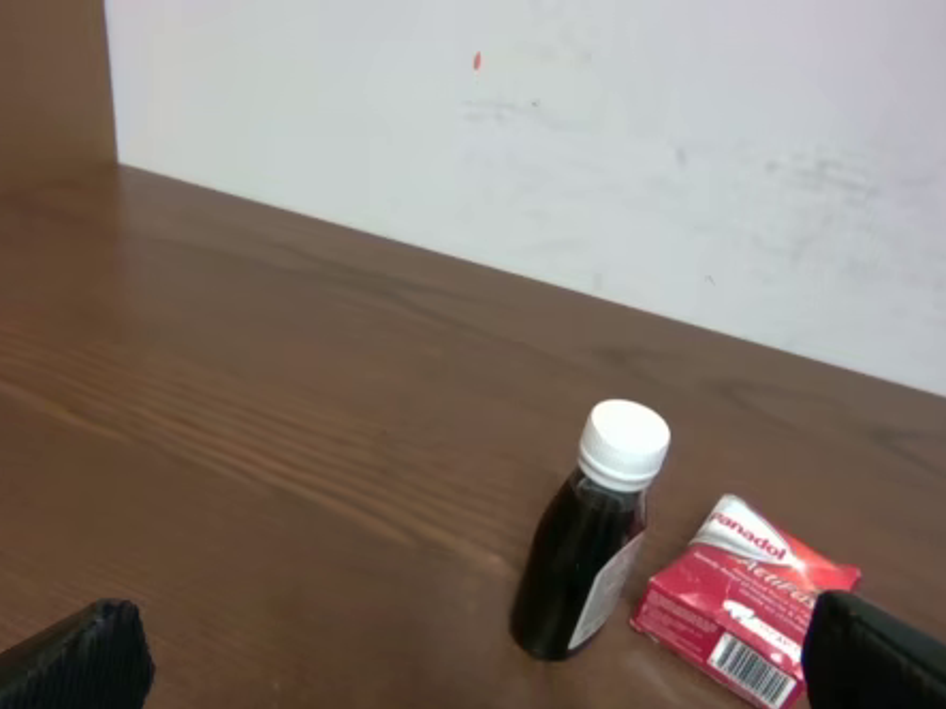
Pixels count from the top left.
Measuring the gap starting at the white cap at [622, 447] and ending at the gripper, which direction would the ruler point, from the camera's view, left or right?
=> left
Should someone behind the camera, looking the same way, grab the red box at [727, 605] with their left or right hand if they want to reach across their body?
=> left
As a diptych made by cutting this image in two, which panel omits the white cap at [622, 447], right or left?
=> left
